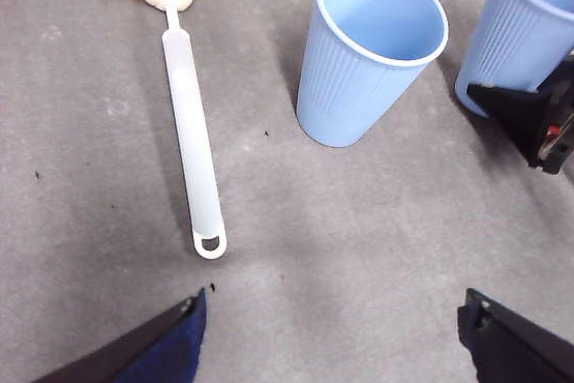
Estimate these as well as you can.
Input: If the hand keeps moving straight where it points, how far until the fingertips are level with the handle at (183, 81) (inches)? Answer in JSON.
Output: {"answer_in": 8.8}
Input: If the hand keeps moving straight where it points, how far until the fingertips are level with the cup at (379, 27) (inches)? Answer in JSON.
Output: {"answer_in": 9.4}
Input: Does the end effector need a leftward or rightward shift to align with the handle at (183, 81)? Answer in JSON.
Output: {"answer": "left"}
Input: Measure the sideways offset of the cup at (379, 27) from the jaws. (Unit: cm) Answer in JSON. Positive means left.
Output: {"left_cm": -2.9}
